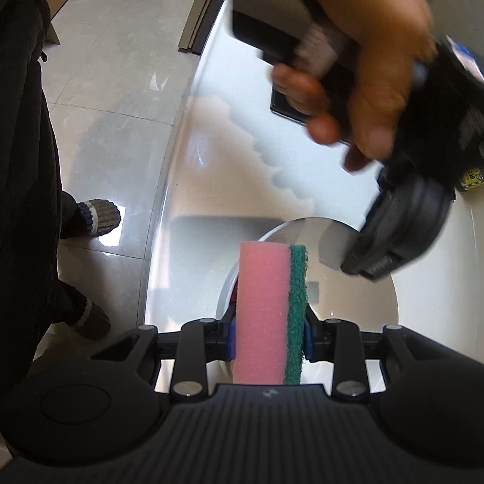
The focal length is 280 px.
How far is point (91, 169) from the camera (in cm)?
103.2
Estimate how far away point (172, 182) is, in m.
0.23
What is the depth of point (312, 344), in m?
0.10
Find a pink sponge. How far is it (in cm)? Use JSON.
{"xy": [264, 264], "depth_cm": 11.8}
